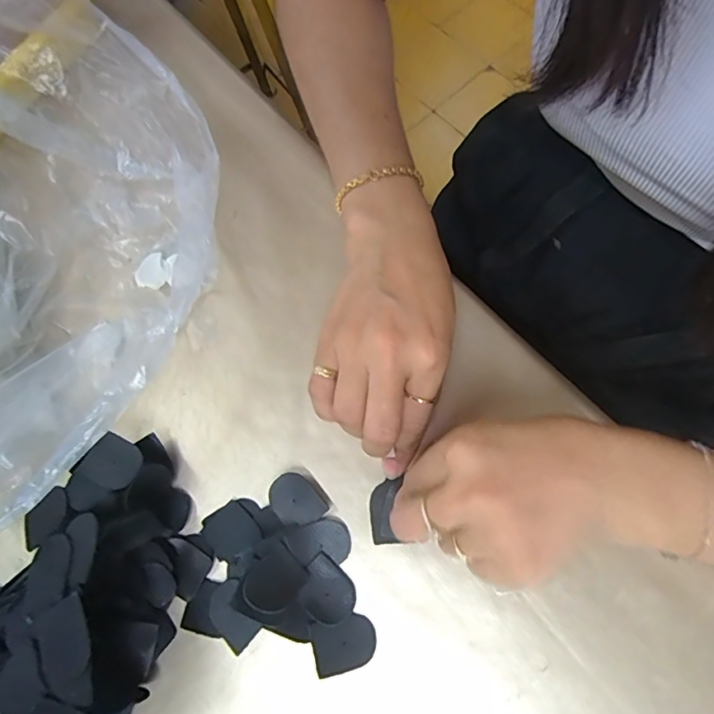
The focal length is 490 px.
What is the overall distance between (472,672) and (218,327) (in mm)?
255

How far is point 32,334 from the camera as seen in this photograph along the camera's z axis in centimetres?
32.2

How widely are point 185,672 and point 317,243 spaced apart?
0.27 m

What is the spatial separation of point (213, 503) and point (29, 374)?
0.437 feet

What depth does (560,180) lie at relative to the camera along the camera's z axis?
380 millimetres

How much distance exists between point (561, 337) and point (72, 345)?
1.196 ft

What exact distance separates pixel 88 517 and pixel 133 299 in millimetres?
152

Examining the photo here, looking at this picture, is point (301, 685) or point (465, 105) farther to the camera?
point (465, 105)

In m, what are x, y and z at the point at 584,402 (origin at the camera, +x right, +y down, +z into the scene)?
(0.140, 0.028, 0.298)

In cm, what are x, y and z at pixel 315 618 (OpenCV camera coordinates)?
(-2.3, 14.5, 27.0)

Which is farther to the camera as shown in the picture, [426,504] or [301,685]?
[301,685]

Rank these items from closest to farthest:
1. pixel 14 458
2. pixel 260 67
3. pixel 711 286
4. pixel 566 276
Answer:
pixel 14 458, pixel 711 286, pixel 566 276, pixel 260 67

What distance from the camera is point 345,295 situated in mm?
277

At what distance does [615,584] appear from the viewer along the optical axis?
26.7 centimetres

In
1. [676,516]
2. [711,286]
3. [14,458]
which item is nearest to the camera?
[676,516]

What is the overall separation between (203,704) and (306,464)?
0.456 ft

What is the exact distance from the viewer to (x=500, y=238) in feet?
1.35

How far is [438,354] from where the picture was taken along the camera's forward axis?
0.25 m

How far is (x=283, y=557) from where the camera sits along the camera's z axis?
27.3cm

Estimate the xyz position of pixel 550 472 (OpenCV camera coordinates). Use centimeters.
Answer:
(8.5, 5.0, 21.3)

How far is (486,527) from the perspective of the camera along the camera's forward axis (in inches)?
8.21

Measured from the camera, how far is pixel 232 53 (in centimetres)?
154.3
